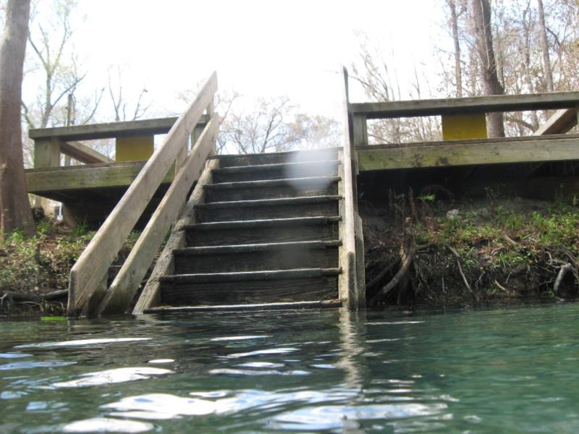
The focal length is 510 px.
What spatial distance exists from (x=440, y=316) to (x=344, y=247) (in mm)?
1345

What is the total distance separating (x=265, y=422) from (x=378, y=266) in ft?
13.5

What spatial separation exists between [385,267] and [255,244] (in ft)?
4.10

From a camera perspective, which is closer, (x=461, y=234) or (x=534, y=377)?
(x=534, y=377)

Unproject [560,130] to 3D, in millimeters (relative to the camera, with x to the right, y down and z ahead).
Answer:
(3490, -1114, 6594)

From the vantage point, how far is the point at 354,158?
5.04 meters

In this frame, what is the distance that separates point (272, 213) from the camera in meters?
5.08

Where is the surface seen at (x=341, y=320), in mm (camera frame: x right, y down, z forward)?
(294, 577, 2865)

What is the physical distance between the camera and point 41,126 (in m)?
21.8

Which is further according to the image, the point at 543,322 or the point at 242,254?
the point at 242,254

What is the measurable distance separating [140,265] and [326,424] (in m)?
3.38

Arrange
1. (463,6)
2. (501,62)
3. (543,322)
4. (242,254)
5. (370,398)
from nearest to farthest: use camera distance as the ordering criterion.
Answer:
1. (370,398)
2. (543,322)
3. (242,254)
4. (501,62)
5. (463,6)

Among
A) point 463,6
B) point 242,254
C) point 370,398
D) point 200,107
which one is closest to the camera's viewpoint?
point 370,398

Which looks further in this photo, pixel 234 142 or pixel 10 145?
pixel 234 142

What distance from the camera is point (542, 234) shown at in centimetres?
507

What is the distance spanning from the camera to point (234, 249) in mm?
4391

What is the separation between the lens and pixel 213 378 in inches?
52.1

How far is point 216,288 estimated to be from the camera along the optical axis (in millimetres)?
4098

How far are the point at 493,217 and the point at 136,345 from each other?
186 inches

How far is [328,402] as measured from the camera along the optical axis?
1029 millimetres

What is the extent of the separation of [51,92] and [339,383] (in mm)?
23911

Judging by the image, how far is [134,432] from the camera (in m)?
0.87

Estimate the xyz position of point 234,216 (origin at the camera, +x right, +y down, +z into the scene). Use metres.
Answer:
(-0.56, 0.00, 5.18)
